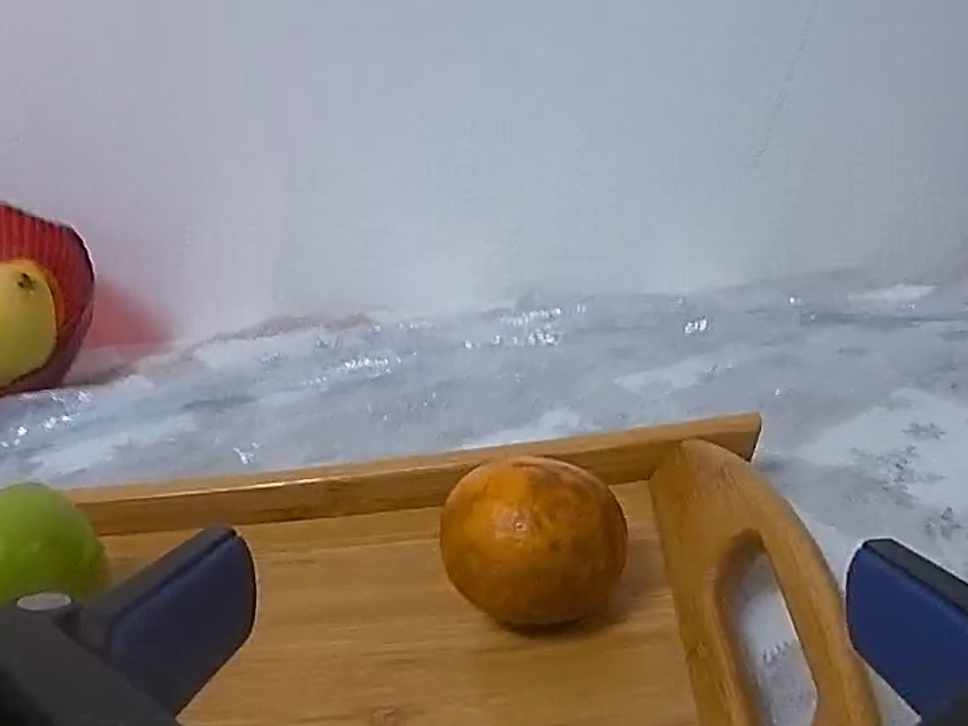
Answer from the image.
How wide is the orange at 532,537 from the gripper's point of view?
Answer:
roughly 0.052 m
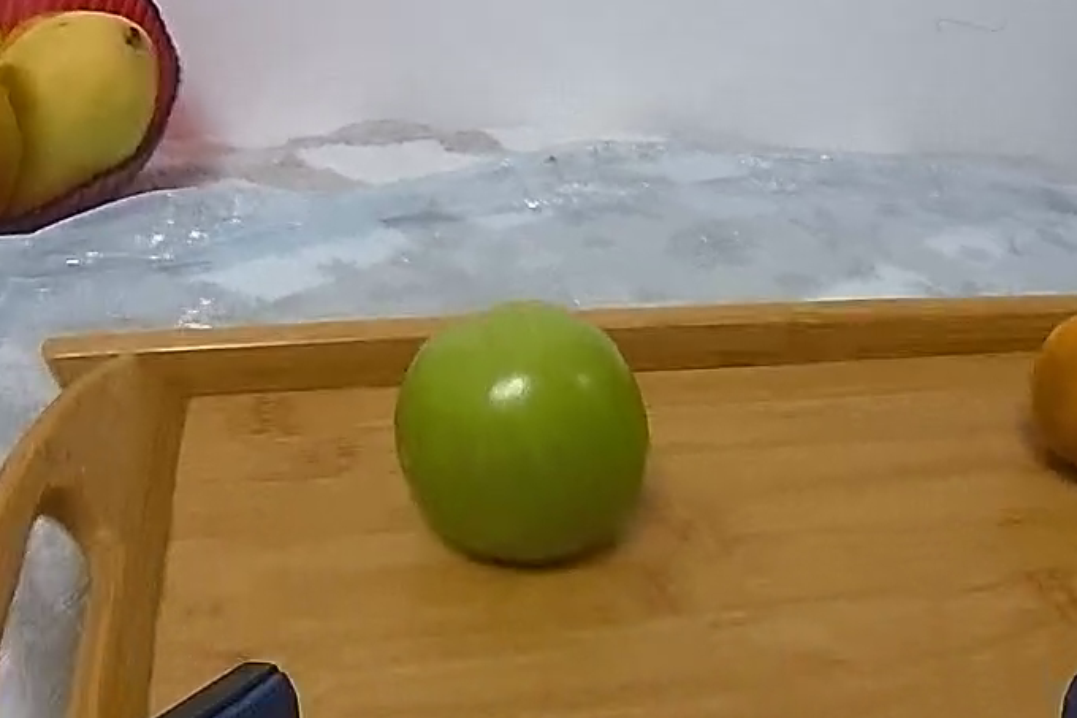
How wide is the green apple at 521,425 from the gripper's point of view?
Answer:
roughly 0.057 m
